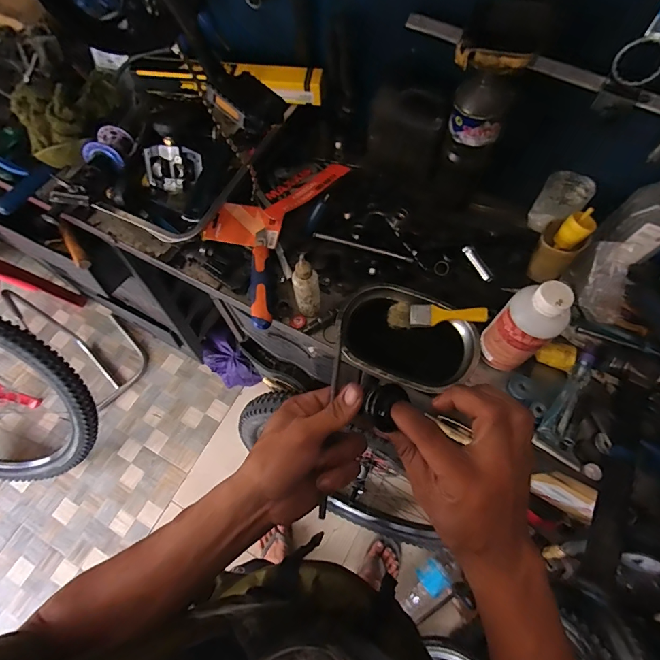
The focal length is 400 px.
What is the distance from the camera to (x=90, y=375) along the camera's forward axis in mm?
1589

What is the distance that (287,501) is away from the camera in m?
0.33

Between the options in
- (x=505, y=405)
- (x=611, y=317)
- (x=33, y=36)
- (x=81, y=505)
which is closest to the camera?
(x=505, y=405)

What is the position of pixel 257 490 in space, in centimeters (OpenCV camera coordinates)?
(-5.8, 12.8, 31.8)

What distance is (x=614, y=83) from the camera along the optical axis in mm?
509

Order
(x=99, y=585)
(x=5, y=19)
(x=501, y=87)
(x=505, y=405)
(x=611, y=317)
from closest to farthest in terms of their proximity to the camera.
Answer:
(x=505, y=405) → (x=99, y=585) → (x=501, y=87) → (x=611, y=317) → (x=5, y=19)

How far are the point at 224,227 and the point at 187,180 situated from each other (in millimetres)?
103

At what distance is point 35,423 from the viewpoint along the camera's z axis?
1439 millimetres

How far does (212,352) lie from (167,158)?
88.4 centimetres

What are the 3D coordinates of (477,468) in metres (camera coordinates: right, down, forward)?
(0.099, 0.093, 0.267)

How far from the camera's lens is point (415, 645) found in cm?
47.2

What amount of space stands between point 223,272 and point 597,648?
112.9 cm

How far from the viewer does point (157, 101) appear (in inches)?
30.27

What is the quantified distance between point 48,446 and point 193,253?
122.4 cm

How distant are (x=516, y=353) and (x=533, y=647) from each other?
0.36 meters

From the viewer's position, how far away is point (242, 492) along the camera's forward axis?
31.9 centimetres

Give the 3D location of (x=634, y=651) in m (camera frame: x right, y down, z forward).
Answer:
(0.624, 0.659, 0.818)

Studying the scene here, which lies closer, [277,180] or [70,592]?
[70,592]

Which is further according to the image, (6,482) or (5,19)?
(6,482)

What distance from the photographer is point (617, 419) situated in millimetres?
580

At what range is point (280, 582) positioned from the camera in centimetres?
49.9

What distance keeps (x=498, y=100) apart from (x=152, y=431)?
1449mm

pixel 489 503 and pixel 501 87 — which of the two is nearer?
pixel 489 503
